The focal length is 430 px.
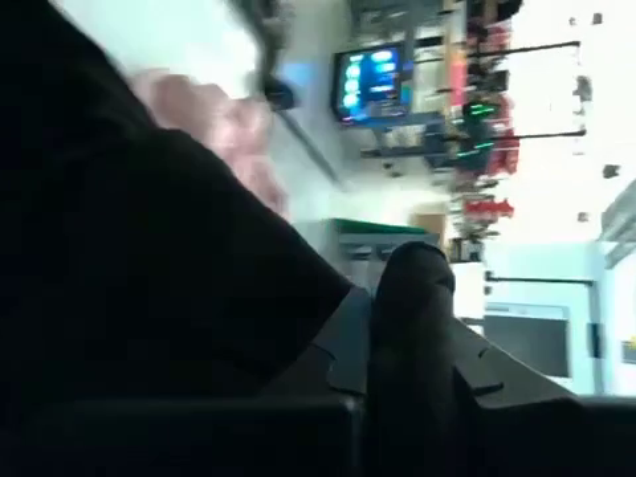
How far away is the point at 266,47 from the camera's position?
589 millimetres

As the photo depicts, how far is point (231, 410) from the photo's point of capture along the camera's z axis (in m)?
0.035

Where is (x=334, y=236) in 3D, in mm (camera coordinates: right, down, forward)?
(131, -16, 3306)

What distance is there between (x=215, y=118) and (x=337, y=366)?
0.292 m

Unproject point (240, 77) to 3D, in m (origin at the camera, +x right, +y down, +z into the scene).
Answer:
(-0.094, -0.197, 0.532)

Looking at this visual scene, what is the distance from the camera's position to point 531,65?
3875 mm

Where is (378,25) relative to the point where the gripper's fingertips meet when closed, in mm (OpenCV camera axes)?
(500, -1827, 3529)

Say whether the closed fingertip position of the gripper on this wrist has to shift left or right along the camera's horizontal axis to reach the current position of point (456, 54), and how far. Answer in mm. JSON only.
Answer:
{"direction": "right", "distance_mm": 1079}

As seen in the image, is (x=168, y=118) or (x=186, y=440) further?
(x=168, y=118)

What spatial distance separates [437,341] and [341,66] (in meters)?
3.412

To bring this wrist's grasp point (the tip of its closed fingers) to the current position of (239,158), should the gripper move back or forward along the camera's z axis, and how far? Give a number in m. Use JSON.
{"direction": "forward", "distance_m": 0.260}

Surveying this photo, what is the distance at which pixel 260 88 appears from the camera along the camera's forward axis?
0.577 m

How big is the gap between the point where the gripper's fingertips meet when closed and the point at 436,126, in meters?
3.630

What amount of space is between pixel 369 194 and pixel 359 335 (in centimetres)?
402.9

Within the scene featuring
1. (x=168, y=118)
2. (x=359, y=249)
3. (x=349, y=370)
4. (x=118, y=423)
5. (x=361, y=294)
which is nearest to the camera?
(x=118, y=423)

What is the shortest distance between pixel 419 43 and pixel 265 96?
11.094 feet

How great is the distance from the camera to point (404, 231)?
3.249 meters

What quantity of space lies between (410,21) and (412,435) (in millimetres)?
3959

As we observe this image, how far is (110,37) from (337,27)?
325.2 cm

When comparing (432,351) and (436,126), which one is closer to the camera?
(432,351)

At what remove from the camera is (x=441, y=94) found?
330.4cm

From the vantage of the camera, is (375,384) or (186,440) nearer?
(186,440)

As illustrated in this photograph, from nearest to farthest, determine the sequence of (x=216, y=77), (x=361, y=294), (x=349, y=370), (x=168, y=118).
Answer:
(x=349, y=370) < (x=361, y=294) < (x=168, y=118) < (x=216, y=77)

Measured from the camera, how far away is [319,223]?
3.060 meters

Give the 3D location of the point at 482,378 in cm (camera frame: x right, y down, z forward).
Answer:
(2.4, 2.0, 6.1)

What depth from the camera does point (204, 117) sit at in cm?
31.9

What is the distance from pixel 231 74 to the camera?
0.513 metres
